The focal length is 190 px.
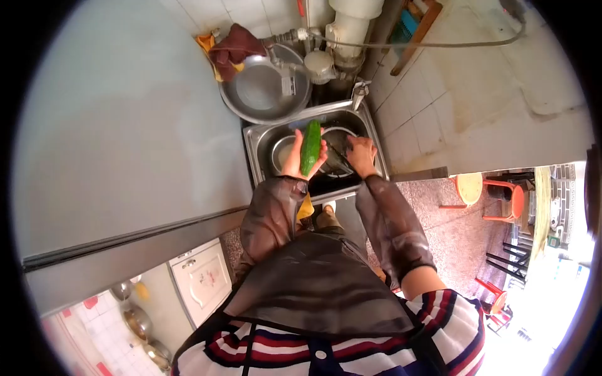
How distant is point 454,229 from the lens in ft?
4.357

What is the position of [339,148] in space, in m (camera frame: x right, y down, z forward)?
(0.134, -0.179, 0.762)

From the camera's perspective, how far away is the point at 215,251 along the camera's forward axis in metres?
1.234

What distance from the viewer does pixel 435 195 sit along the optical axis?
132.8 centimetres

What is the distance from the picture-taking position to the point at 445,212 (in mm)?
1330

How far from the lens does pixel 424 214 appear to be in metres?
1.344

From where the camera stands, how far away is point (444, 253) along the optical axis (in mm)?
1342

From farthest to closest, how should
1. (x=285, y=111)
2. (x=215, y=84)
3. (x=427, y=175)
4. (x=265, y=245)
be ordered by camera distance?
(x=285, y=111) → (x=215, y=84) → (x=427, y=175) → (x=265, y=245)

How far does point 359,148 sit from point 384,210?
195mm

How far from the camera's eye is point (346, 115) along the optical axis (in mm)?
685

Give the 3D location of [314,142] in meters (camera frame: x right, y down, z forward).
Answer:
(0.016, -0.112, 0.420)

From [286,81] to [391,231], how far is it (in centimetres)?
68.9

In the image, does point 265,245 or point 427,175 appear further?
point 427,175

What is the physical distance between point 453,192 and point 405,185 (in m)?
0.527

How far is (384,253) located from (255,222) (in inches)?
10.78

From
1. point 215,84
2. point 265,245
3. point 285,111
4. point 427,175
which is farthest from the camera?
point 285,111

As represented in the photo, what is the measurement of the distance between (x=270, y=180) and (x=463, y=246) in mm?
1904

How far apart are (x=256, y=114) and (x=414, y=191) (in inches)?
49.63

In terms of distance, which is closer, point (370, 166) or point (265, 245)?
point (265, 245)

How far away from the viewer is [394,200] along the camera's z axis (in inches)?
16.14

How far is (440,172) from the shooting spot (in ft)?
1.181

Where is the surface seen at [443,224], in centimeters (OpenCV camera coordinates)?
(117.4, 27.0, 133.8)
